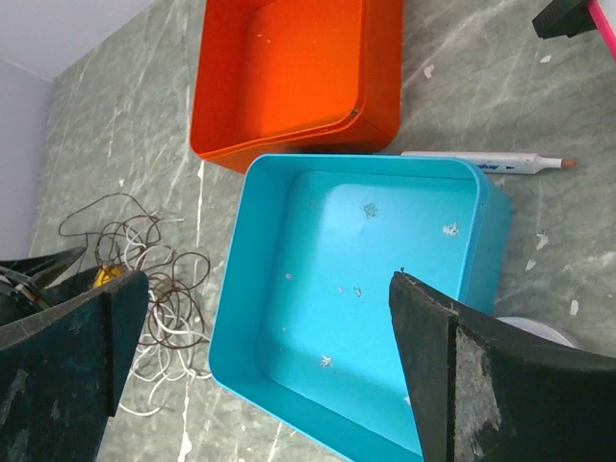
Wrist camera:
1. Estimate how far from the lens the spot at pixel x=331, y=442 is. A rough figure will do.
26 cm
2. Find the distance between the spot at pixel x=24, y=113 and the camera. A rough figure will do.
78 cm
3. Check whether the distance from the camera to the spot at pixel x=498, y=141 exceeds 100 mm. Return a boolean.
true
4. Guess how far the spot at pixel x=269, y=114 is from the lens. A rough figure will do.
41 cm
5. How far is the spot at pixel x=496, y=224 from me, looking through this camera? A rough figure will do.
25 cm
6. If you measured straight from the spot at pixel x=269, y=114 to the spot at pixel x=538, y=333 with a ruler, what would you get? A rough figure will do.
29 cm
